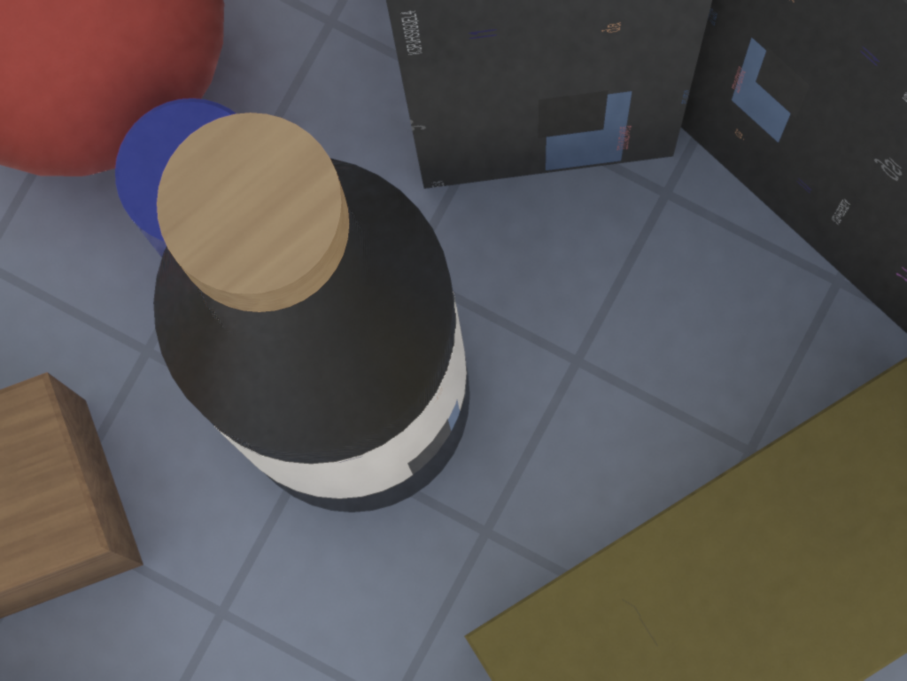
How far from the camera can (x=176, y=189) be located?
392 mm

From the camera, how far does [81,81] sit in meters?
0.567

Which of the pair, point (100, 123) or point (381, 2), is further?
point (381, 2)

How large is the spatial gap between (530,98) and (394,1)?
0.297 ft

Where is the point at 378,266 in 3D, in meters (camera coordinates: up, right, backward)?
(0.014, -0.014, -0.448)

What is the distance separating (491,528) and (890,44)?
20.4 centimetres

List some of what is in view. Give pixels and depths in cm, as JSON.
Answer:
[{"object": "bottle", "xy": [308, 315], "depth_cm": 42.0}]

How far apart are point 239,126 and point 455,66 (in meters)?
0.129

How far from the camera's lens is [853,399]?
0.574m

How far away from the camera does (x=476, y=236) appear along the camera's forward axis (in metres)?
0.625

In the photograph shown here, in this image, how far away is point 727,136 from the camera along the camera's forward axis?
598 millimetres

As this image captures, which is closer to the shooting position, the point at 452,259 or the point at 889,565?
the point at 889,565

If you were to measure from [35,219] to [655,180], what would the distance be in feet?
0.529

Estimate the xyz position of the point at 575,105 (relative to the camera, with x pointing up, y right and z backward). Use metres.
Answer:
(0.055, 0.028, -0.561)

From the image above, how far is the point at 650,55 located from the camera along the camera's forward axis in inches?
20.73

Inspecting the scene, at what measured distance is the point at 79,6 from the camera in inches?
22.19

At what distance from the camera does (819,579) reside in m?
0.568
